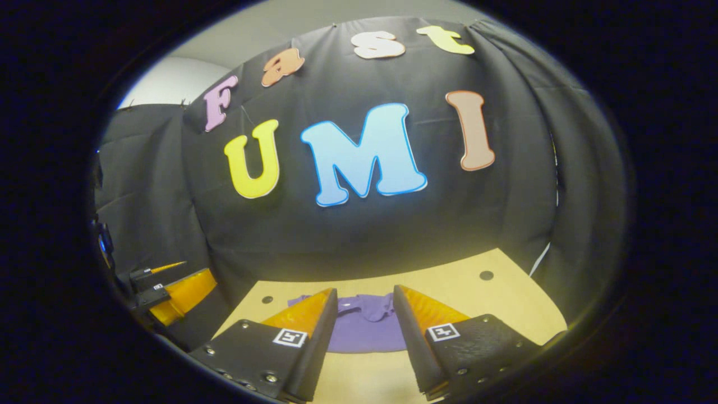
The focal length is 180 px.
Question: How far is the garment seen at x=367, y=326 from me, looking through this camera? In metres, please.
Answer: 0.406 metres, roughly.

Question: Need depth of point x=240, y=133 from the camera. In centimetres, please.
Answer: It's 56.2 centimetres away.

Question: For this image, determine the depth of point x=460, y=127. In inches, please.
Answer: Around 18.7 inches.

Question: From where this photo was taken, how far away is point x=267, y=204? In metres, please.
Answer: About 0.630 metres from the camera.

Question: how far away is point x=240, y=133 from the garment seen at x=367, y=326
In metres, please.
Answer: Just about 0.900 metres.

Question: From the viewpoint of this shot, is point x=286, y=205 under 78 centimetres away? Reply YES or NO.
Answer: YES

